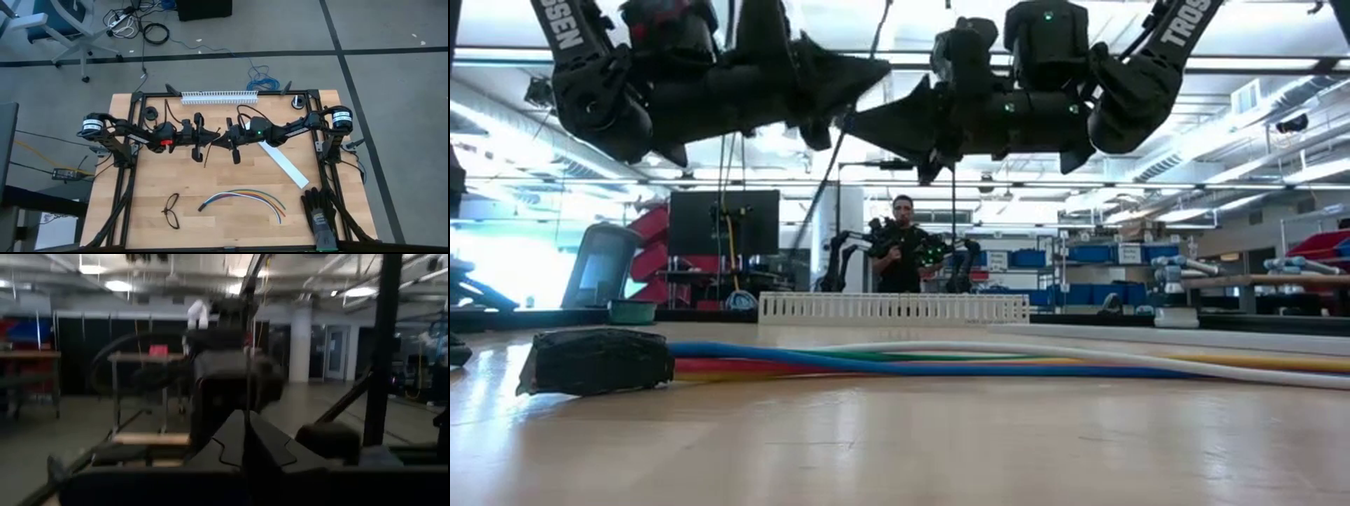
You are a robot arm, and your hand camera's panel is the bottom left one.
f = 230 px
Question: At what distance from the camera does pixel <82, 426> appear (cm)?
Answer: The depth is 295.3 cm.

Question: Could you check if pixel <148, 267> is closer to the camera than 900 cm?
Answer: yep

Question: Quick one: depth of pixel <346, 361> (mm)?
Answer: Close to 5195 mm.

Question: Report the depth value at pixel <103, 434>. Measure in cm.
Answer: Estimated at 268.5 cm.

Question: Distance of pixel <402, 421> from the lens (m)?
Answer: 3.413 m, roughly.

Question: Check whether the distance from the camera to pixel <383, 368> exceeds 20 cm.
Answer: yep

